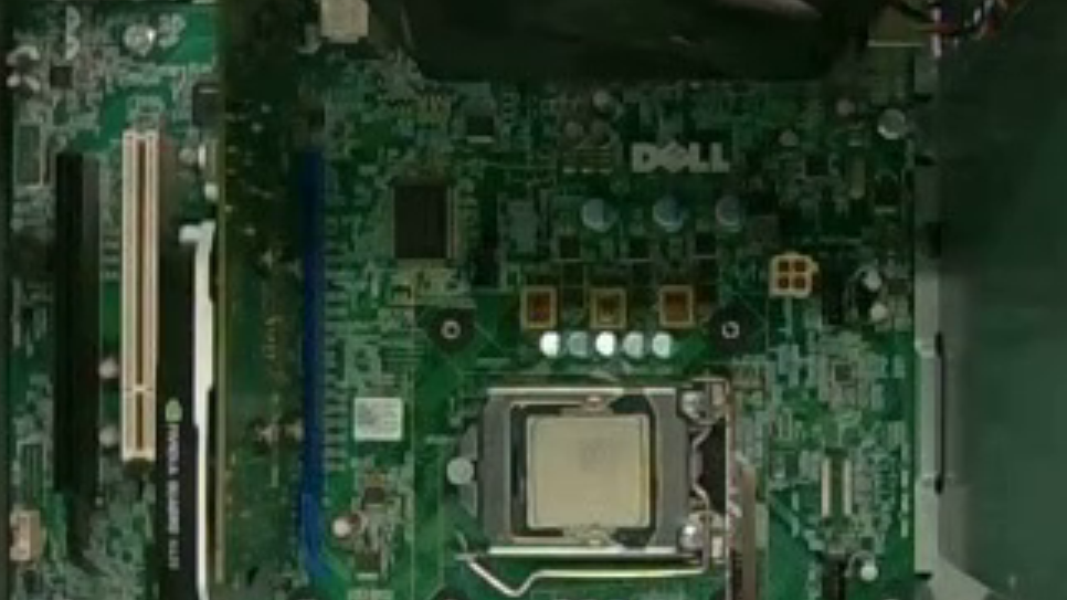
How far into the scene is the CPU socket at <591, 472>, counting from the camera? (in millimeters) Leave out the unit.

347

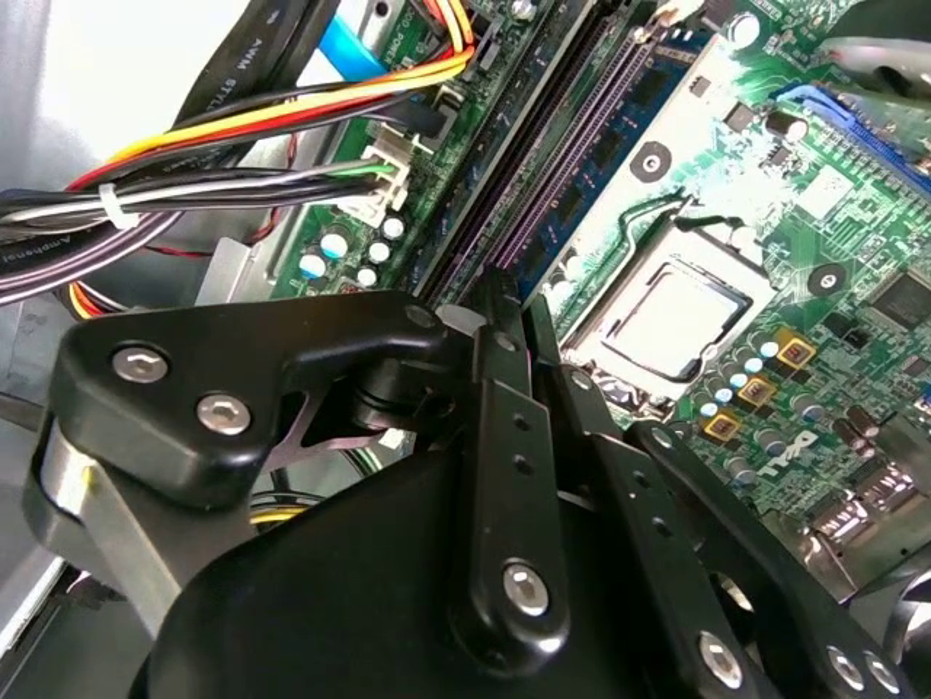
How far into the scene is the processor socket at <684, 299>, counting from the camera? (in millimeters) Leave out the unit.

184

